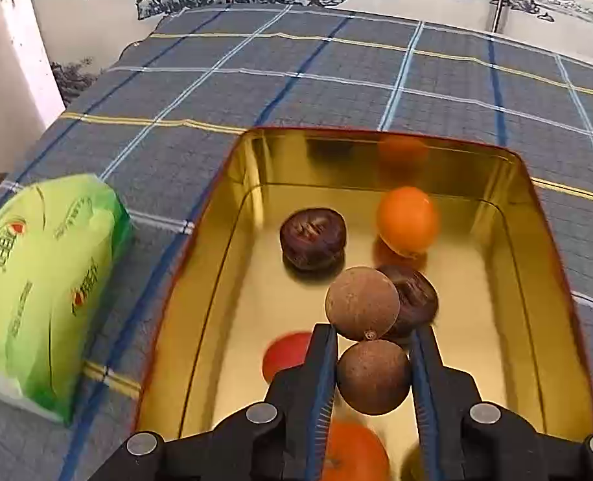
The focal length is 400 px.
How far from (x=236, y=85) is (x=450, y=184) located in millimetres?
244

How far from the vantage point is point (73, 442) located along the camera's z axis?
0.167m

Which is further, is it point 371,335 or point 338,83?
point 338,83

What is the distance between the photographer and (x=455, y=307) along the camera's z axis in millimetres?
204

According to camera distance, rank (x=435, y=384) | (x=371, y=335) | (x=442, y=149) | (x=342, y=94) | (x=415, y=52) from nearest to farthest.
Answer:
1. (x=435, y=384)
2. (x=371, y=335)
3. (x=442, y=149)
4. (x=342, y=94)
5. (x=415, y=52)

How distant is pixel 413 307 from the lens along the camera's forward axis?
18.0 centimetres

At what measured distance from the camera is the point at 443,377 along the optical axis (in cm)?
8.4

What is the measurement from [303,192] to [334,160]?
33 mm

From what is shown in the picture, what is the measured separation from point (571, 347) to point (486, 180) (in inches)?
5.22

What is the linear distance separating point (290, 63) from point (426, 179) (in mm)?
242

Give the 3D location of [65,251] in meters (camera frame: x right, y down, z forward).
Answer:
(-0.124, 0.006, 0.186)

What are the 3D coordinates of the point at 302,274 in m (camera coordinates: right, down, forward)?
(0.003, 0.019, 0.228)

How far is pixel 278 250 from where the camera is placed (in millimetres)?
240

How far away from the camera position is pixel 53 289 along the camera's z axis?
0.171 meters

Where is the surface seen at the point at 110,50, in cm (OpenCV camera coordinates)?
(-42.5, -40.1, 73.6)

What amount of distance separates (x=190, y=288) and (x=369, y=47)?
1.246ft

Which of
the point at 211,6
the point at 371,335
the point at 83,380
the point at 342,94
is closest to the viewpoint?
the point at 371,335

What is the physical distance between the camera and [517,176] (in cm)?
21.0

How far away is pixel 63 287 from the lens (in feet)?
0.580

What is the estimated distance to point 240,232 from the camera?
9.75 inches

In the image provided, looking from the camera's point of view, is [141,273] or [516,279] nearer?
[516,279]

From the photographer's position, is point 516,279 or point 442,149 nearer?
point 516,279

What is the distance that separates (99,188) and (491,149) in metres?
0.240
